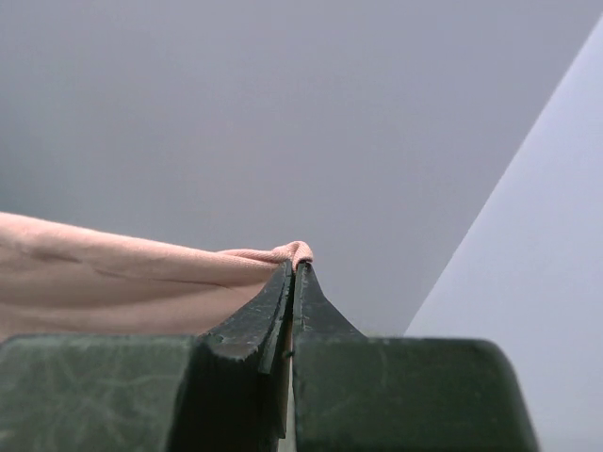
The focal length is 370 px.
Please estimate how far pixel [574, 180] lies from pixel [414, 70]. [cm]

Approximately 27.5 centimeters

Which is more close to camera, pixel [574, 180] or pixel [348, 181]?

Pixel [574, 180]

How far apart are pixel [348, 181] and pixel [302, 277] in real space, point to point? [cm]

Approximately 58.8 centimeters

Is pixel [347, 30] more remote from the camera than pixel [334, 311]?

Yep

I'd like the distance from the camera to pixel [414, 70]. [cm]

Approximately 57.3 centimeters

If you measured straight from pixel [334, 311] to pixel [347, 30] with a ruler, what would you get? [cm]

Approximately 56.1 centimeters

